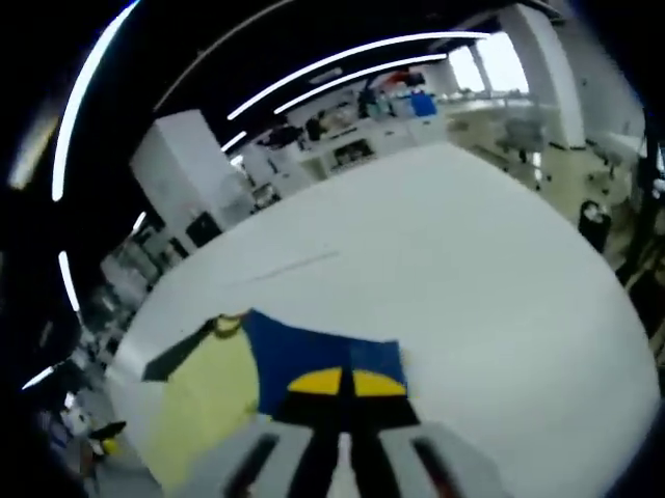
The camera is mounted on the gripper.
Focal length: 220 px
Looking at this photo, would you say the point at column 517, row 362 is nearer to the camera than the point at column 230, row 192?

Yep.

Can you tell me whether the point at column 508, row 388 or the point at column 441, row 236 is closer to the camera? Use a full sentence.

Between the point at column 508, row 388 and the point at column 441, row 236, the one closer to the camera is the point at column 508, row 388.

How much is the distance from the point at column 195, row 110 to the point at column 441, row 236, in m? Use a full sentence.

The segment joining the point at column 195, row 110 and the point at column 441, row 236 has a length of 3.96 meters.

